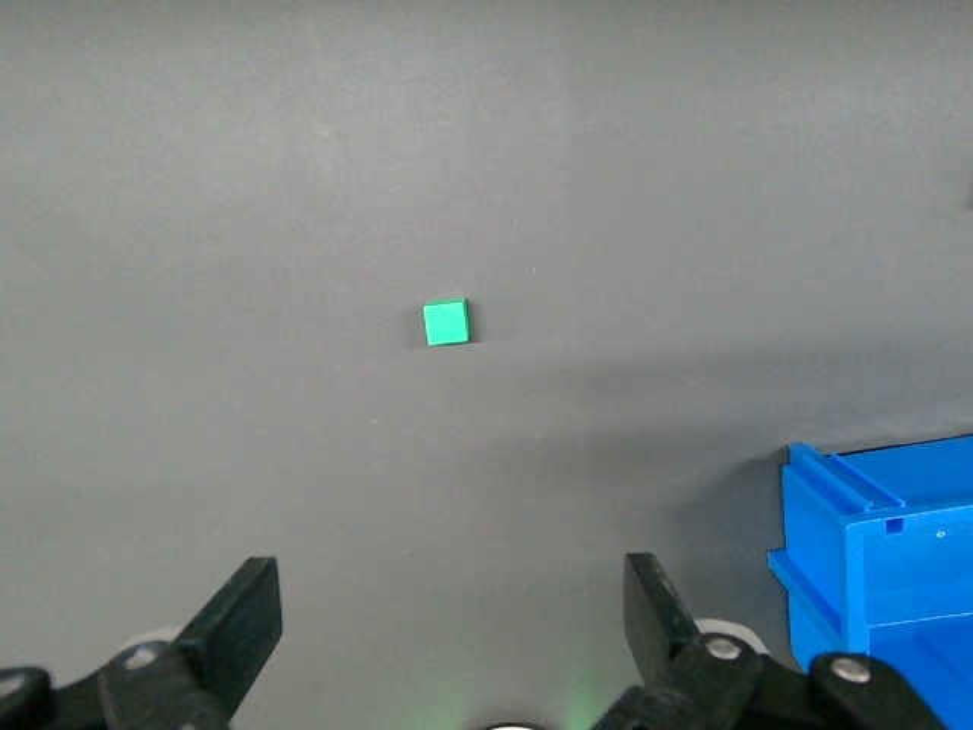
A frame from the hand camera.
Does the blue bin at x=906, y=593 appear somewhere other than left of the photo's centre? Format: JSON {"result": "yes"}
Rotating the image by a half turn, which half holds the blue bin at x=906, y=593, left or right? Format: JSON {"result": "left"}
